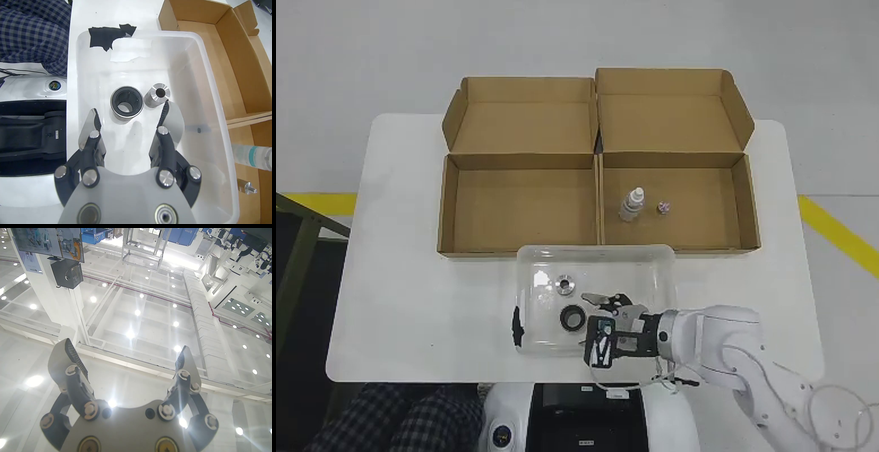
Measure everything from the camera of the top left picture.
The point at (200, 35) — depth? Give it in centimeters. 28.4 centimeters
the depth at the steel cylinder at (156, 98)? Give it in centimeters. 18.1 centimeters
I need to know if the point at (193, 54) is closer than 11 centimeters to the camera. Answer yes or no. No
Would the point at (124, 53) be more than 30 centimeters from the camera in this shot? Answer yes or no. No
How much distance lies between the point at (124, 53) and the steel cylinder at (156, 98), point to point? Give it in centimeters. 9.8 centimeters
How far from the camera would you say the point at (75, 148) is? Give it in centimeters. 19.6 centimeters
